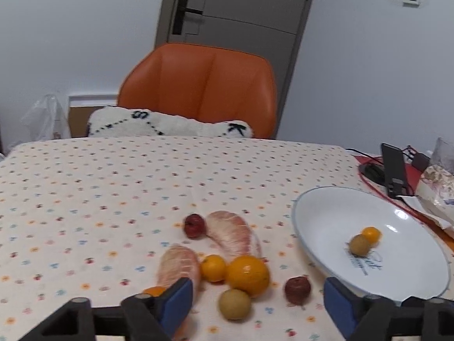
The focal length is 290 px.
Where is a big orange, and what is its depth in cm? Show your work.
Position in the image: (248, 272)
Edges: (228, 265), (269, 283)
Size in the image = √((269 - 228)² + (283 - 265)²) = 45 px
Physical size ≈ 3.8 cm
Depth = focal length × physical size / size in the image = 290 × 3.8 / 45 = 24.5 cm
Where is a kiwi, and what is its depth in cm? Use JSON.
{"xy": [235, 302], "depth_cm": 22.3}
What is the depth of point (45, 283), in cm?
20.4
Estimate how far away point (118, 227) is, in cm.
28.9
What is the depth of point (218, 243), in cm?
30.2
